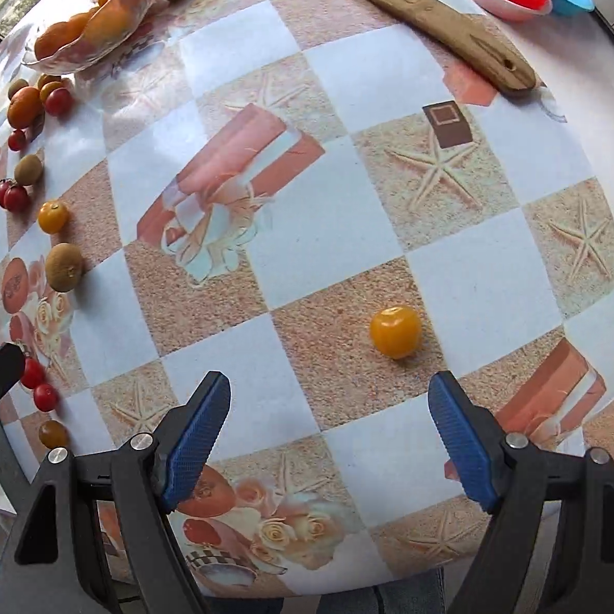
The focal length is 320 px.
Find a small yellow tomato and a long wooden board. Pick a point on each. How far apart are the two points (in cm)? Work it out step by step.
Small yellow tomato: at (395, 326), depth: about 12.4 cm
Long wooden board: at (502, 59), depth: about 12.1 cm
Offset across the image: about 15.8 cm
Depth offset = 12.4 - 12.1 = 0.3 cm
Distance = sqrt(offset across the image^2 + depth offset^2) = sqrt(15.8^2 + 0.3^2) = 15.8 cm
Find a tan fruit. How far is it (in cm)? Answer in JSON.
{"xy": [63, 263], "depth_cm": 13.0}
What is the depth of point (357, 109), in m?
0.139
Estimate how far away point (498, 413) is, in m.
0.133
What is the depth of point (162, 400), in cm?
14.8
